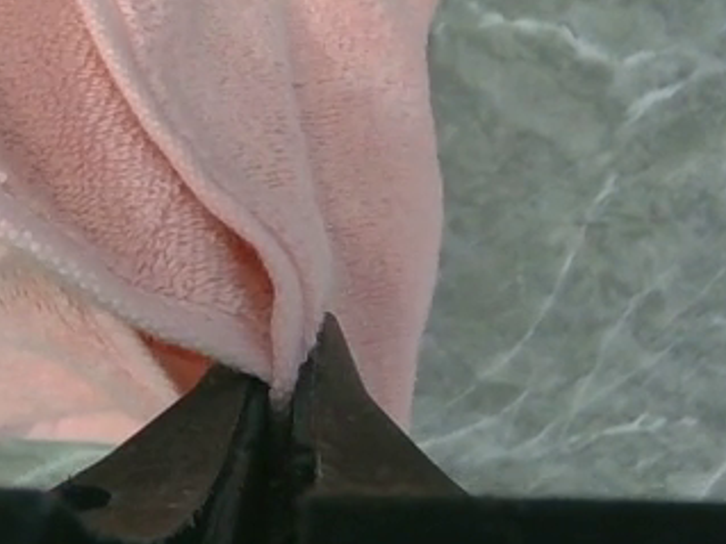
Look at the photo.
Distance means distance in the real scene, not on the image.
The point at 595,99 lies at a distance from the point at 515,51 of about 3.4 centimeters.
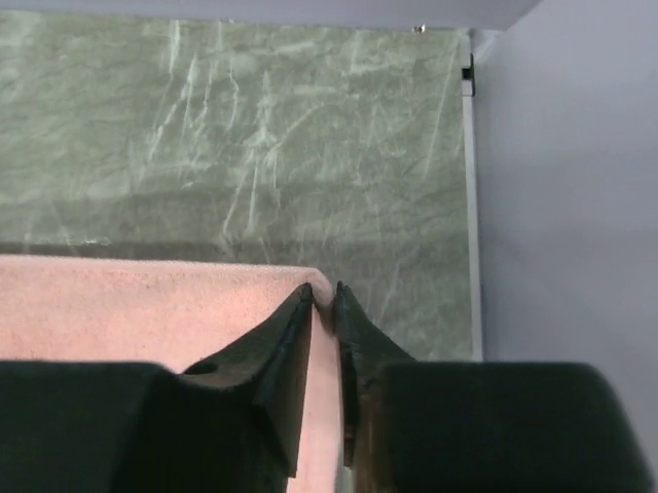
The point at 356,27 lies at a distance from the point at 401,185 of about 9.5 centimeters.
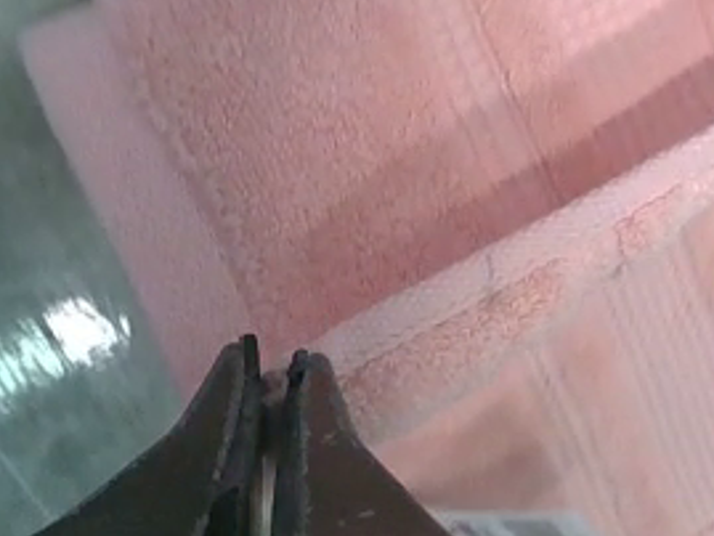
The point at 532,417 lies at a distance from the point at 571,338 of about 2.3 centimeters.
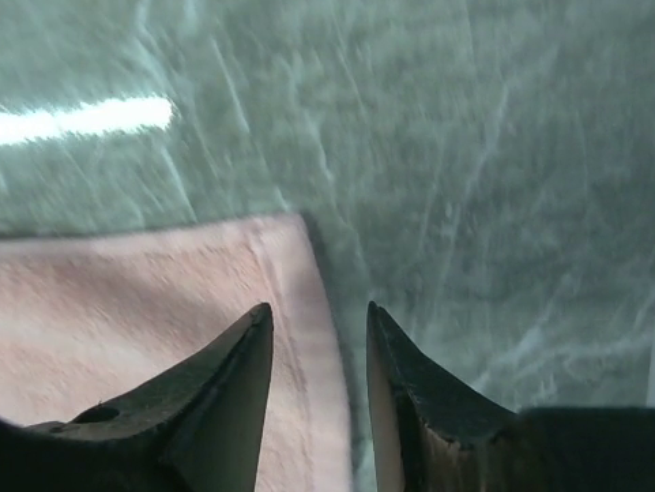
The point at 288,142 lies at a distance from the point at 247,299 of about 5.0 centimeters.
